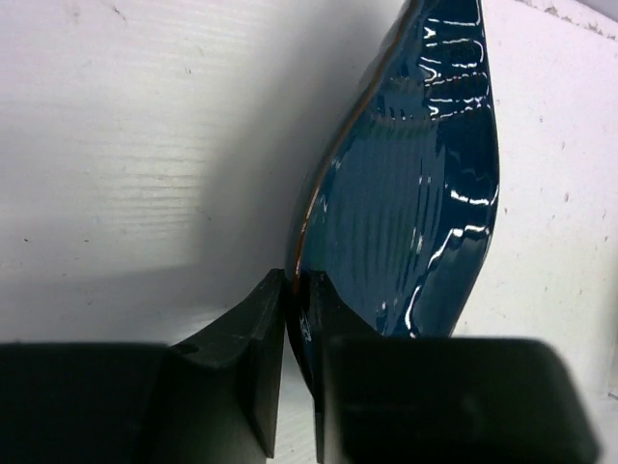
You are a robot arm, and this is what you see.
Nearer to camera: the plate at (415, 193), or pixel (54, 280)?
pixel (54, 280)

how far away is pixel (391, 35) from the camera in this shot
~14.5 centimetres

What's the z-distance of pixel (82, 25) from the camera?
~12.4 centimetres

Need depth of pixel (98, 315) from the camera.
~13.7 centimetres

